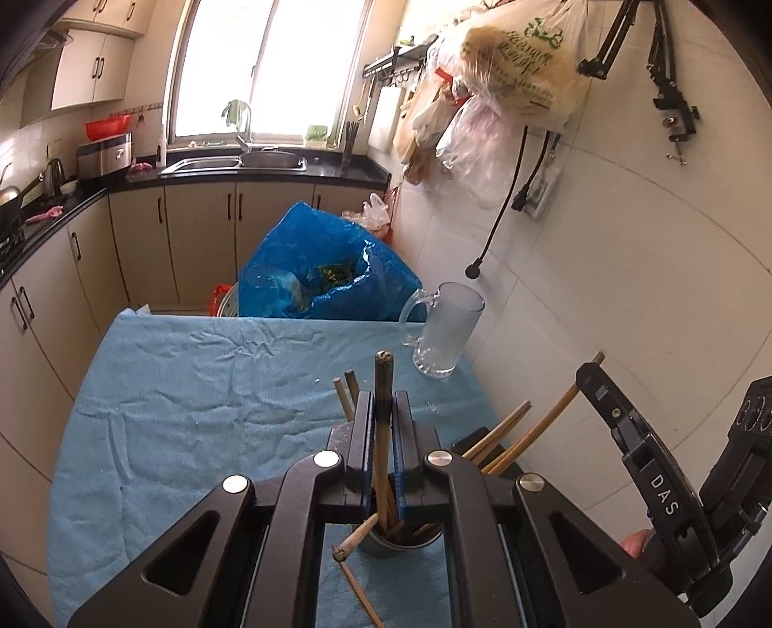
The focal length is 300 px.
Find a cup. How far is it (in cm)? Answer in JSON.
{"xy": [457, 306], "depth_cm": 42.7}
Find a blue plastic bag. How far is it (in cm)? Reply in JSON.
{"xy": [320, 251], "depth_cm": 75.6}
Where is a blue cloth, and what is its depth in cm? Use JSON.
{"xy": [188, 402], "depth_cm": 34.8}
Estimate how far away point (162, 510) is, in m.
0.221
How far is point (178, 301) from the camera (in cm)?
137.0
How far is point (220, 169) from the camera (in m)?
1.096
